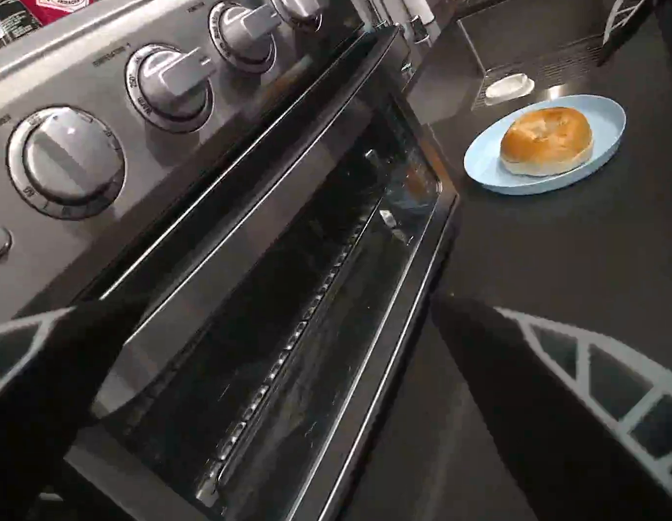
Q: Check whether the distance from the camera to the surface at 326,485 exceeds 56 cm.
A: No.
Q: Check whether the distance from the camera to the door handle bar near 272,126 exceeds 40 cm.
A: No.
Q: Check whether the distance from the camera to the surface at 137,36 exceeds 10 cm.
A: Yes.
